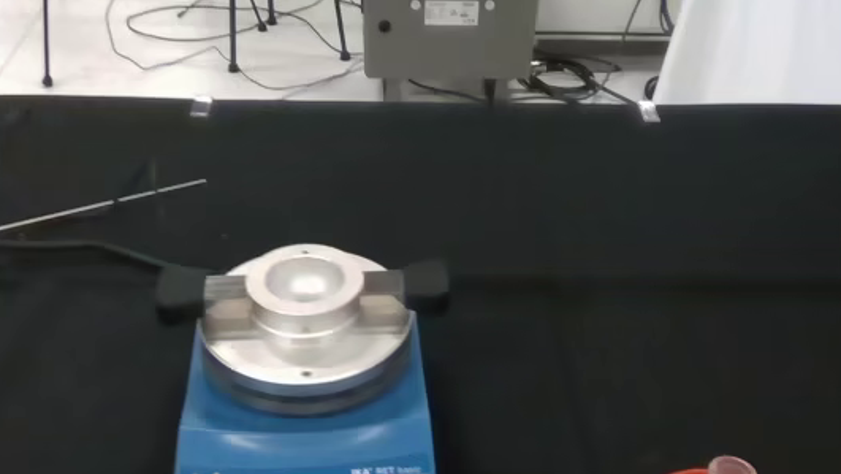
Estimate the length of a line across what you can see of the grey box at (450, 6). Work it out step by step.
True size ≈ 39.8 cm
Opposite edges: (365, 6), (536, 6)
Size in the image = 536 − 365 = 171 px
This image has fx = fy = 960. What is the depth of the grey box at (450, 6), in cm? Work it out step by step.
Depth = focal length × true size / size in the image = 960 × 39.8 / 171 = 223.4 cm
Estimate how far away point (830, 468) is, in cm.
68.2
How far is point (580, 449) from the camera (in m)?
0.685
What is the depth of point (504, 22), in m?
2.282
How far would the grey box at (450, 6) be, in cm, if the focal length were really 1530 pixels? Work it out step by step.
Depth = focal length × true size / size in the image = 1530 × 39.8 / 171 = 356.1 cm
